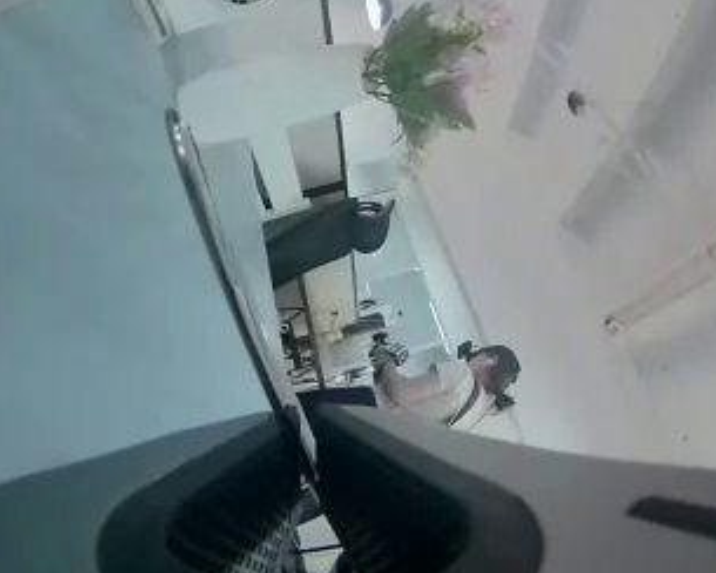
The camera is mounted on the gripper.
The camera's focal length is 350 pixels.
I'd like the distance from the camera to the spot at (527, 22). Roughly is fine.
Answer: 2.86 metres
depth from camera for the spot at (254, 3)
Roughly is fine.
Answer: 0.21 metres
Tell me how far into the scene the spot at (339, 160) sits, measured from the camera. Roughly is fine.
Answer: 1.12 metres
What's the extra depth of the spot at (543, 273) beyond the spot at (325, 151)? Roughly is fine.
Answer: 2.36 metres
What is the depth value of the spot at (339, 228)? Roughly is fine.
Answer: 1.22 metres
From the camera's point of view, is the spot at (388, 57) more than 0.12 metres away? (yes/no)
Answer: yes
